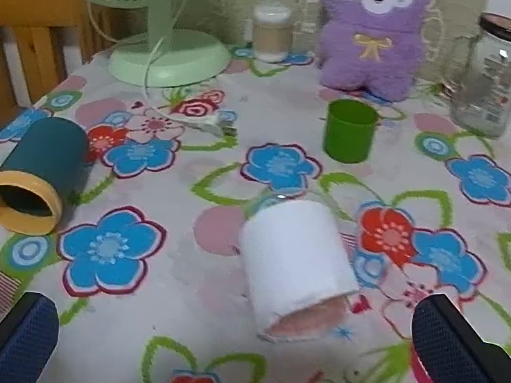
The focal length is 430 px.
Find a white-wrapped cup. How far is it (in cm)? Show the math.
Pixel: (300, 276)
Edges: (246, 281), (346, 254)
Size in pixels = √((346 − 246)² + (281 − 254)²) = 104 px
Physical size ≈ 6.1 cm
Depth = focal length × physical size ÷ size in pixels = 430 × 6.1 ÷ 104 = 25.2 cm
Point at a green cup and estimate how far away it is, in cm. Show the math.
Pixel: (350, 120)
Edges: (325, 124), (373, 137)
Size in pixels = √((373 − 325)² + (137 − 124)²) = 50 px
Physical size ≈ 4.8 cm
Depth = focal length × physical size ÷ size in pixels = 430 × 4.8 ÷ 50 = 41.3 cm
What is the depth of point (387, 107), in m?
0.506
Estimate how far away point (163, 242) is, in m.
0.327
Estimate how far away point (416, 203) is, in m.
0.367
